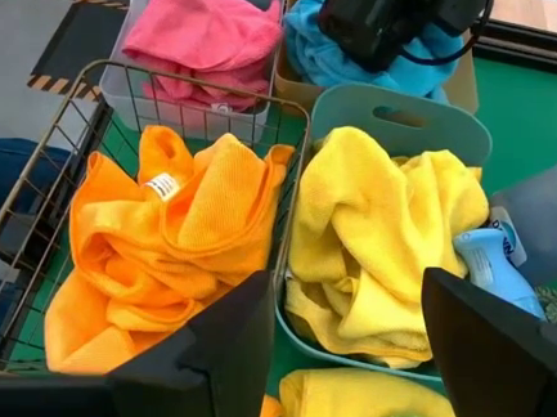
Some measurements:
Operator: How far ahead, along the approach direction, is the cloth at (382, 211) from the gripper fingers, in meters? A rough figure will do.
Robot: Close to 0.24 meters.
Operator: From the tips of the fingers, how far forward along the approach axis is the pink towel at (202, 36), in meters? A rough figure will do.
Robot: The pink towel at (202, 36) is 0.40 meters ahead.
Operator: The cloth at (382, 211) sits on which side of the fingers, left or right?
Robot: Right!
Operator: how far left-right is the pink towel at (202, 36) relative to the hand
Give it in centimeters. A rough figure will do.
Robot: About 12 centimeters to the left.
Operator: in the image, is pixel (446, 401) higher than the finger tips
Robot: No.
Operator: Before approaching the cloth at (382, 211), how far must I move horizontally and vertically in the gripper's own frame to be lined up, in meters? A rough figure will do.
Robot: The gripper should go 0.05 meters to the right and 0.06 meters down.
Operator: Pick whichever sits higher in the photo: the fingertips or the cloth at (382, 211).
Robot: In the photo, the cloth at (382, 211) appears higher than the fingertips.
